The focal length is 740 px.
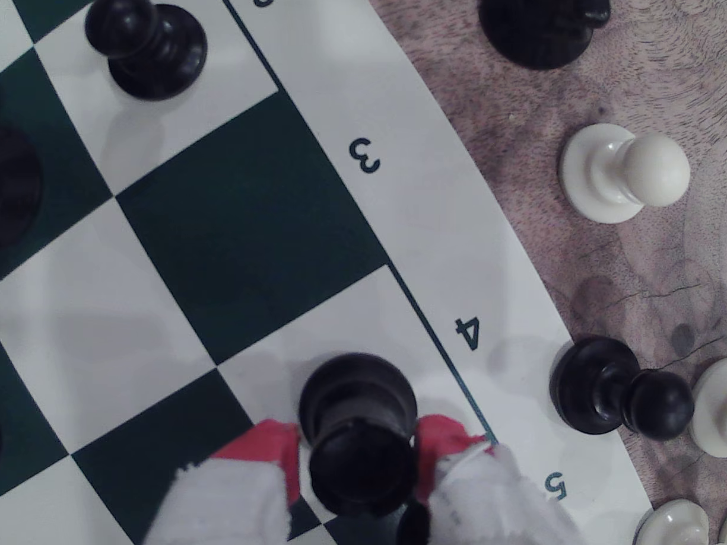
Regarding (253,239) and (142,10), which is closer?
(142,10)

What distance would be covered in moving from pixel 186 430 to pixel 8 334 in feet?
0.14

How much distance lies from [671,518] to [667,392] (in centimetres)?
4.6

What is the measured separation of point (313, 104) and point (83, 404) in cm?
7.3

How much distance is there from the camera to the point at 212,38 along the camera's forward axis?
128 millimetres

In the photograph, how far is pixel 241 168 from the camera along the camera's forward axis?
0.427ft

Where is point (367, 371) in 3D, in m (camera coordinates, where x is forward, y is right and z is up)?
(0.127, 0.001, -0.017)

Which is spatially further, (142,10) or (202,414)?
(202,414)

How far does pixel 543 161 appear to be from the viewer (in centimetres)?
13.3

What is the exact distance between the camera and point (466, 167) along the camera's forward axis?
0.13 metres

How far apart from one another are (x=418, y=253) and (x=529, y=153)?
28 millimetres

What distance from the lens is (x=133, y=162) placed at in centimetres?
12.9

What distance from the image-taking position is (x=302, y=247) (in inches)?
5.18

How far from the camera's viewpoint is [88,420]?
0.438 feet

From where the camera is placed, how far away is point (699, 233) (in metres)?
0.14

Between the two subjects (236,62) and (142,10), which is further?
(236,62)

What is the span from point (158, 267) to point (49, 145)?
3.3cm

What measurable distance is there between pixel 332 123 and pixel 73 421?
77 mm

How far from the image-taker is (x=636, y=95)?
132 millimetres

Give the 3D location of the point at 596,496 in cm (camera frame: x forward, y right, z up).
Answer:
(13.8, 4.8, -4.6)

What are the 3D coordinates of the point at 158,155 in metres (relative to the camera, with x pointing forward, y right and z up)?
(0.129, -0.038, 0.022)
